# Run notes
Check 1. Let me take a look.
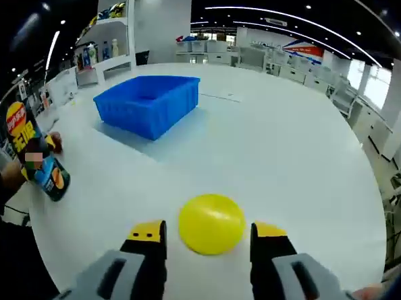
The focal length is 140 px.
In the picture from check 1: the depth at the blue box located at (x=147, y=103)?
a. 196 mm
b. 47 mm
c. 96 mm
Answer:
a.
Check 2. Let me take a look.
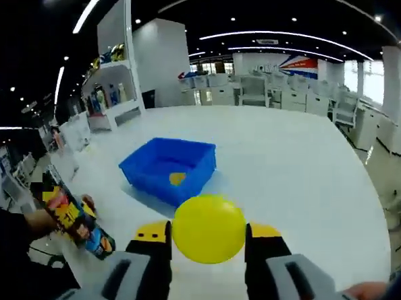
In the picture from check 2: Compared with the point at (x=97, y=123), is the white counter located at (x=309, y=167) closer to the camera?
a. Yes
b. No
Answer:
a.
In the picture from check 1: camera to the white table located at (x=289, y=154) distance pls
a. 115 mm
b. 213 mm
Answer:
b.
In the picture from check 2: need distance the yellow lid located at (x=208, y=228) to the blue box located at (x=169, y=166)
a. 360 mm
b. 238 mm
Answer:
a.
